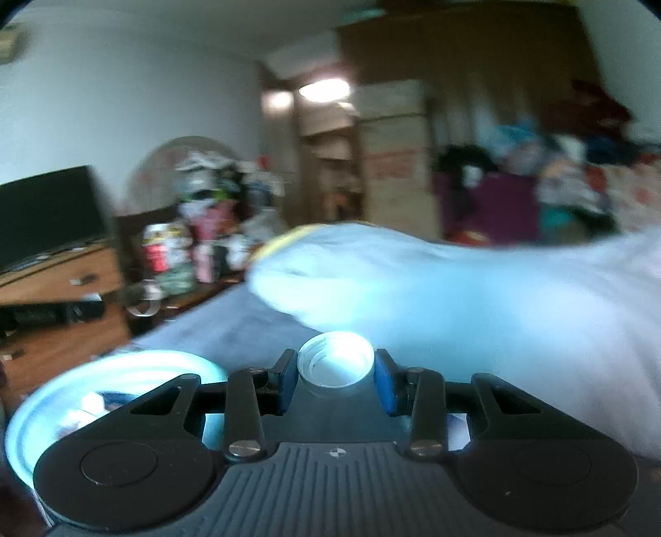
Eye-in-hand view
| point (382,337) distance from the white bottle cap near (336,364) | 47.5 centimetres |
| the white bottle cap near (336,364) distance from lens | 13.0 centimetres |
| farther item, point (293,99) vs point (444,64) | Point (293,99) |
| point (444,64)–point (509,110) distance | 52.3 centimetres |
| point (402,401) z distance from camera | 9.6 centimetres |
